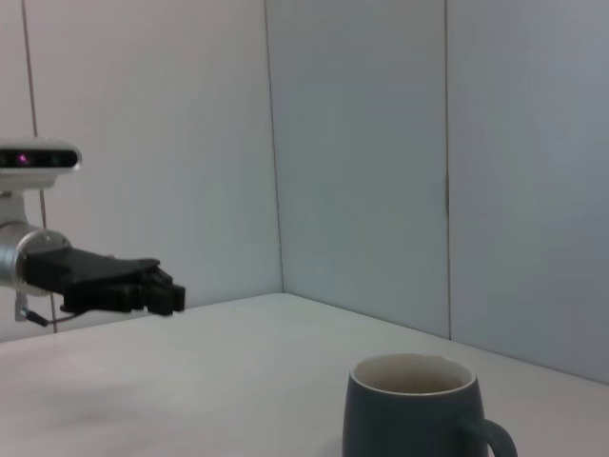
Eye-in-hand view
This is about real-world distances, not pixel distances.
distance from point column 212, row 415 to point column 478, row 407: 11 inches.
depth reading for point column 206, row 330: 32 inches.
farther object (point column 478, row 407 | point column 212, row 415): Point column 212, row 415.
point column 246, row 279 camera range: 40 inches.
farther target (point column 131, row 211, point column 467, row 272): Point column 131, row 211.
